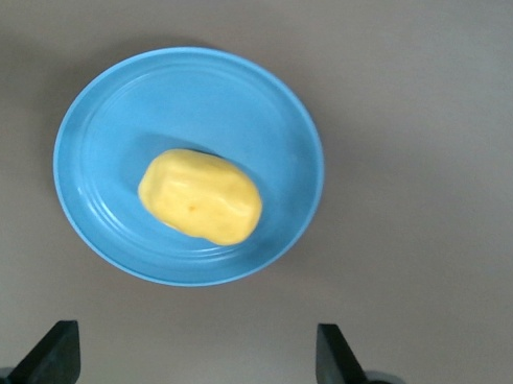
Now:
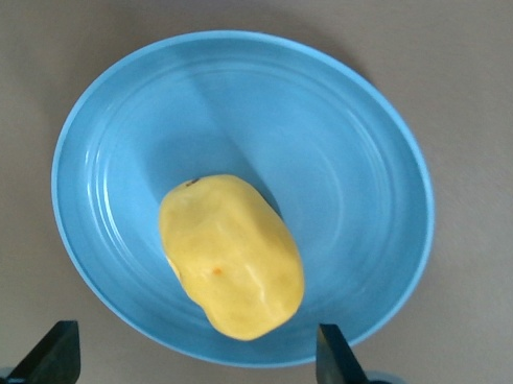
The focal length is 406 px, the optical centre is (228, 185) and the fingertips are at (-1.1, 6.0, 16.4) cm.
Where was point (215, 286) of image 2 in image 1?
[197, 217]
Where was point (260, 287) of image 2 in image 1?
[222, 200]
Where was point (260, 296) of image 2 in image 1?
[226, 206]
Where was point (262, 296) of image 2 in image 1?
[227, 205]
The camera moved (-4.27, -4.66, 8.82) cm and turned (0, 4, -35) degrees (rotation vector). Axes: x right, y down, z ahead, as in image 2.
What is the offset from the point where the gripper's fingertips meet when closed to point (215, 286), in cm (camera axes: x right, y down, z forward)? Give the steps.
Same point in image 1: (197, 217)
Lens distortion: small
Without the rotation = (197, 217) rotated by (0, -4, 35) degrees = (157, 185)
Parallax in y = 185 - 286 = -101 px
Pixels from centre = 185 - 185 = 0 px
Depth = (focal length * move down - pixels from centre * move ahead) / parallax = (406 * (-4.66) - 0 * 8.82) / (-101) = (-1891.96 - 0) / (-101) = -1891.96 / (-101) = 18.7 cm
Right of the camera = (x - centre x) * depth / focal length = (215 - 228) * 18.7 / 406 = -0.6 cm
Down from the camera = (y - centre y) * depth / focal length = (286 - 185) * 18.7 / 406 = 4.7 cm
Offset = (right, down, depth) - fingertips = (-0.6, 4.7, 18.7) - (-1.1, 6.0, 16.4) = (0.5, -1.3, 2.3) cm
If I closed now, would that point be between the fingertips? no
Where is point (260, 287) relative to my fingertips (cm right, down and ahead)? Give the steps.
Same point in image 1: (222, 200)
Lens distortion: small
Without the rotation = (222, 200) rotated by (0, -4, 35) degrees = (188, 185)
Parallax in y = 185 - 287 = -102 px
Pixels from centre = 185 - 185 = 0 px
Depth = (focal length * move down - pixels from centre * move ahead) / parallax = (406 * (-4.66) - 0 * 8.82) / (-102) = (-1891.96 - 0) / (-102) = -1891.96 / (-102) = 18.5 cm
Right of the camera = (x - centre x) * depth / focal length = (260 - 228) * 18.5 / 406 = 1.5 cm
Down from the camera = (y - centre y) * depth / focal length = (287 - 185) * 18.5 / 406 = 4.6 cm
Offset = (right, down, depth) - fingertips = (1.5, 4.6, 18.5) - (-1.1, 6.0, 16.4) = (2.6, -1.4, 2.1) cm
If I closed now, would that point be between the fingertips? no
